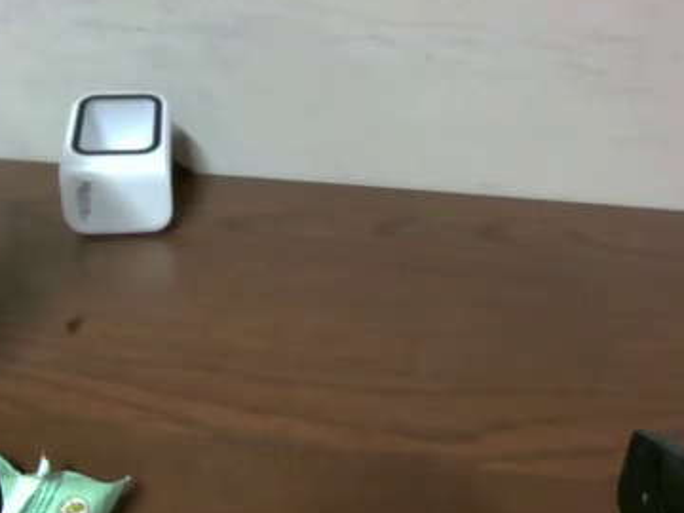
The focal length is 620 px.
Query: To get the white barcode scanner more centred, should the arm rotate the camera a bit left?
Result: yes
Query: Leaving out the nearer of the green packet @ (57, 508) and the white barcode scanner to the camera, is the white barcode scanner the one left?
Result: yes
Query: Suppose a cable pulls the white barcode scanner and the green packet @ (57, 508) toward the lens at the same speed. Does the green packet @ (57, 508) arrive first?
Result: yes
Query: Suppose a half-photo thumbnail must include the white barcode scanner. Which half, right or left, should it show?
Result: left
